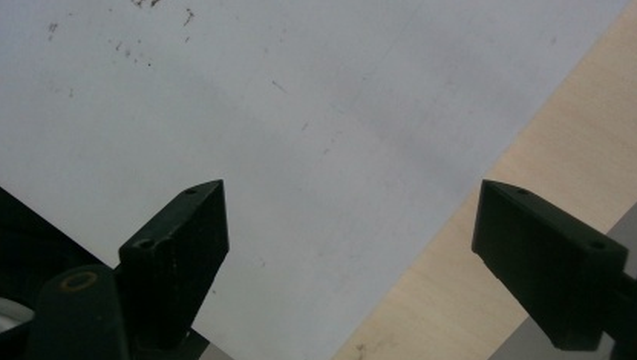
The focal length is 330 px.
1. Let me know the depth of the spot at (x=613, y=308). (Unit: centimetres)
approx. 6.4 cm
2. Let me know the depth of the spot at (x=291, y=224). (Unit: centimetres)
approx. 29.4 cm
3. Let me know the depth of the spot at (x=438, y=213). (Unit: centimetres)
approx. 27.7 cm
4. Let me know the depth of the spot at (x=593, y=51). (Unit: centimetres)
approx. 25.2 cm
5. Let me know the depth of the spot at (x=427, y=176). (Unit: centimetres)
approx. 27.4 cm
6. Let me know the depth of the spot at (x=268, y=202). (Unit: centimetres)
approx. 29.4 cm
